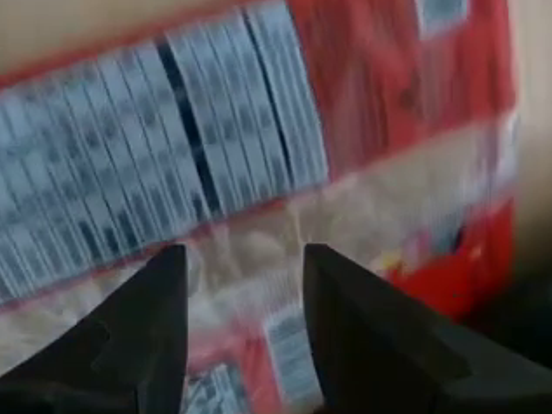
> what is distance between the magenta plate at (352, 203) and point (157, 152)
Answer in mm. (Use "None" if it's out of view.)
None
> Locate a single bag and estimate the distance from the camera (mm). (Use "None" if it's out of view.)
(133, 183), 116 millimetres
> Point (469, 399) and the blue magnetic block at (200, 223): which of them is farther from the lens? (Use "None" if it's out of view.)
None
